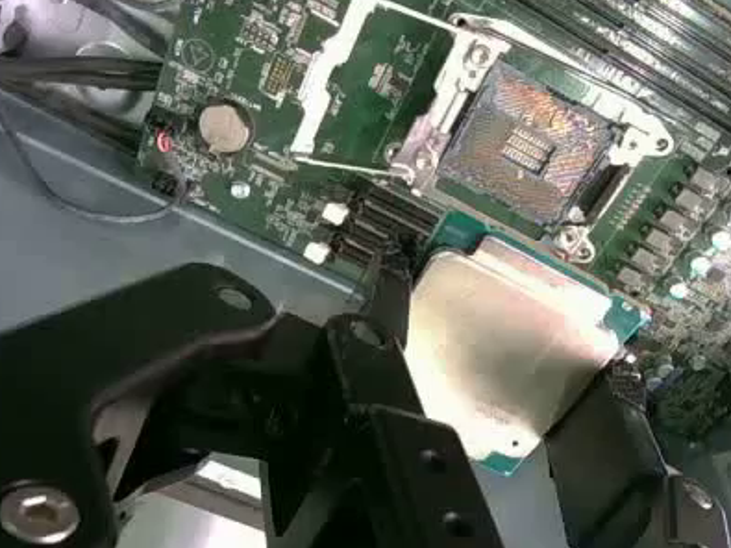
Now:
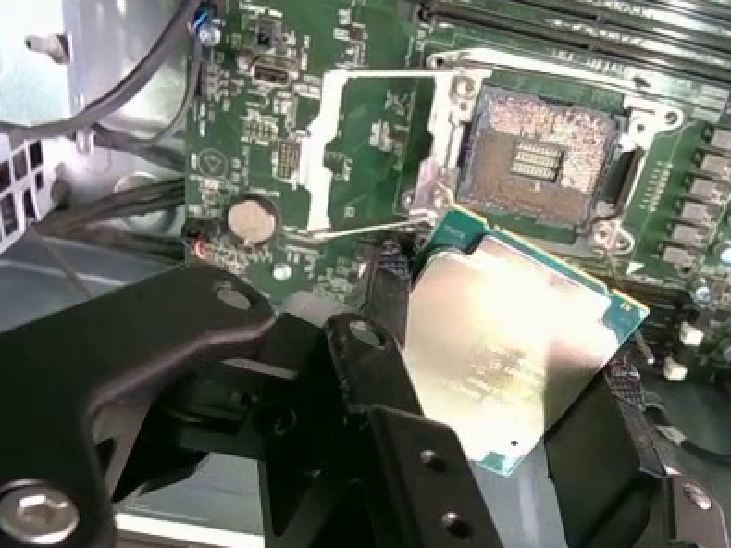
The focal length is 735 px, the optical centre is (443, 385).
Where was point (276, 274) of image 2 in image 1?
[233, 192]
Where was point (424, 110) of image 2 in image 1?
[434, 65]
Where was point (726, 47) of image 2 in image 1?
[729, 92]
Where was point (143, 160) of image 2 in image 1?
[120, 30]
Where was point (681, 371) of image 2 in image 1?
hidden
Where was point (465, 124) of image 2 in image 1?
[469, 93]
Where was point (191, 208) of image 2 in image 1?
[161, 96]
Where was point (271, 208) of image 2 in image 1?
[247, 120]
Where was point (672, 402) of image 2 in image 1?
hidden
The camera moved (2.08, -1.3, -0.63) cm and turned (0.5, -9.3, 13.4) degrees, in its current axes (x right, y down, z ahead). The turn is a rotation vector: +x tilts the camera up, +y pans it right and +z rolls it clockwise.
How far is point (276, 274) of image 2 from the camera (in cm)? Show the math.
Same point in image 1: (233, 192)
Lens distortion: small
With the camera's turn undone = (233, 192) rotated by (-0.5, 9.3, -13.4) degrees = (320, 244)
Shift in x = 320 − 276 = 44 px
Pixels from centre = 320 − 443 = -123 px
Depth = (focal length × move right − pixels from centre × move ahead) / shift = (735 × 2.08 − (-123) × (-0.63)) / 44 = (1528.8 − 77.49) / 44 = 1451.31 / 44 = 33.0 cm
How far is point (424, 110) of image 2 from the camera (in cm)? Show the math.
Same point in image 1: (434, 65)
Lens distortion: small
With the camera's turn undone = (434, 65) rotated by (-0.5, 9.3, -13.4) degrees = (479, 69)
Shift in x = 479 − 424 = 55 px
Pixels from centre = 479 − 443 = 36 px
Depth = (focal length × move right − pixels from centre × move ahead) / shift = (735 × 2.08 − 36 × (-0.63)) / 55 = (1528.8 − (-22.68)) / 55 = 1551.48 / 55 = 28.2 cm
